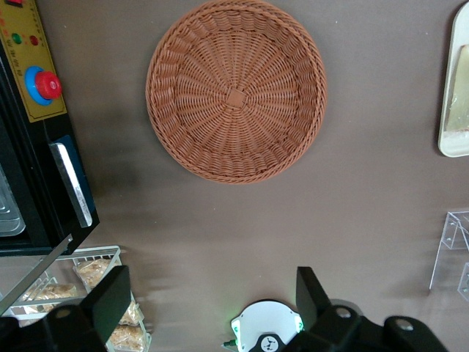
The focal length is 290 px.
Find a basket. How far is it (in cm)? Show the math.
Position in the image: (237, 94)
Endpoints: (146, 91), (325, 91)
Size in pixels = 325 − 146 = 179 px
True size ≈ 28.9 cm
Distance from the camera = focal length × true size ÷ size in pixels = 290 × 28.9 ÷ 179 = 46.8 cm
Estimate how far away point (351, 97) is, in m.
0.51
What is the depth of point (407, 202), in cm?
59.3
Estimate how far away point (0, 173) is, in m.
0.43
